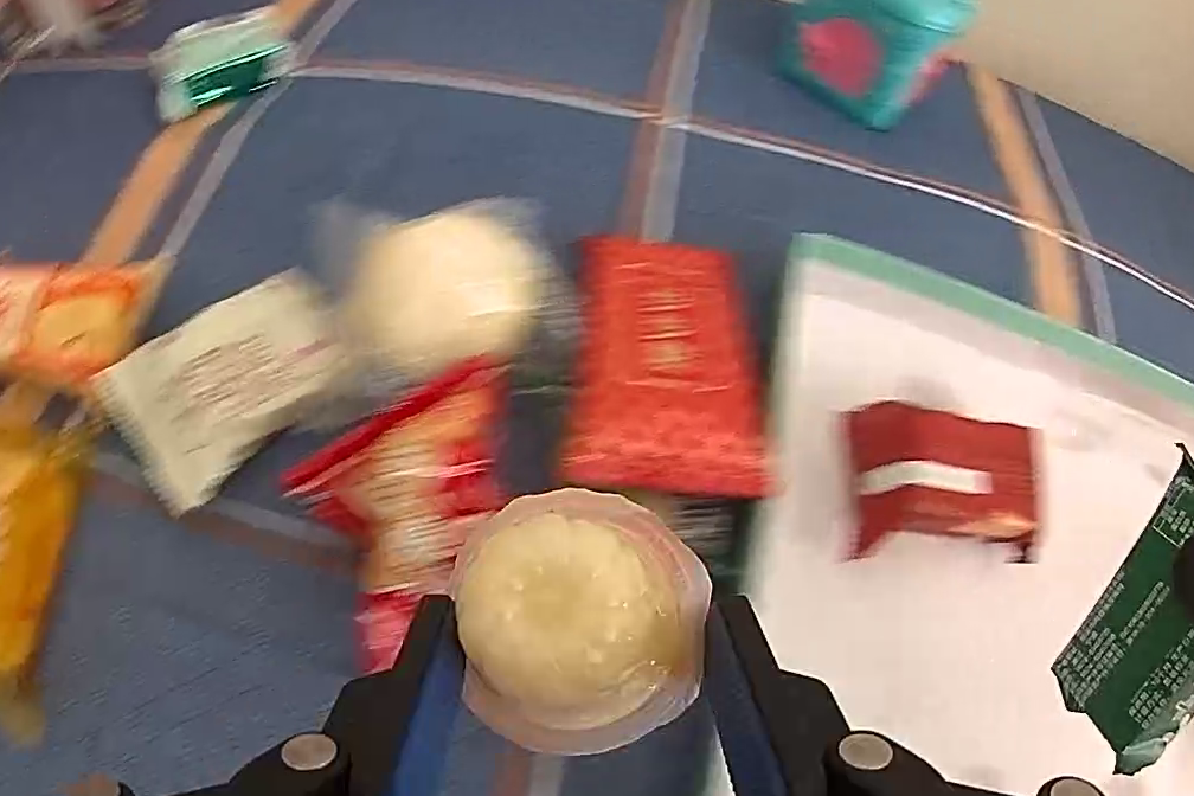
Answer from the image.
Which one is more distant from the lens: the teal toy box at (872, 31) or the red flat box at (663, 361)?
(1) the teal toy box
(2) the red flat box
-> (1)
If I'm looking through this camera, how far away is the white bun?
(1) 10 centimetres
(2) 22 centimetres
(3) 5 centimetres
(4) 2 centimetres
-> (2)
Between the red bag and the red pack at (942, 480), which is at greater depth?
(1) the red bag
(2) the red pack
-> (2)
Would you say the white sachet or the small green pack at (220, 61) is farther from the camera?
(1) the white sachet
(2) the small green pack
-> (2)
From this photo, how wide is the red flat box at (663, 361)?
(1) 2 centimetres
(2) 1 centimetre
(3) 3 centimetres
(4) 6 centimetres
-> (4)
